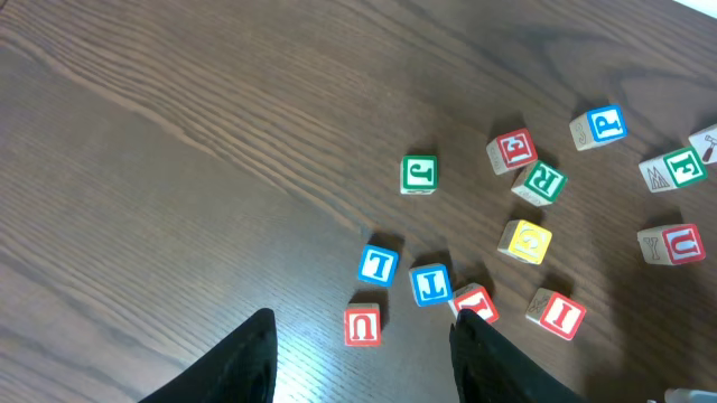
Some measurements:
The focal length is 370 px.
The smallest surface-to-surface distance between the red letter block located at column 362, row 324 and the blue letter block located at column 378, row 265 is 2 centimetres.
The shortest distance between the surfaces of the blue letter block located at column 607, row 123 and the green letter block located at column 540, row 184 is 4 centimetres.
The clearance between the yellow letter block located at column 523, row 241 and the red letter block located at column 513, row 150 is 4 centimetres.
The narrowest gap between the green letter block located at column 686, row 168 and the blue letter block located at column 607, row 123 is 4 centimetres.
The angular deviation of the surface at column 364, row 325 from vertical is 89°.
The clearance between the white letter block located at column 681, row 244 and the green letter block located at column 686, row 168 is 3 centimetres.
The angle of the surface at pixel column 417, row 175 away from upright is 89°.
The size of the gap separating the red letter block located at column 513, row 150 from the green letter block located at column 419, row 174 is 5 centimetres.
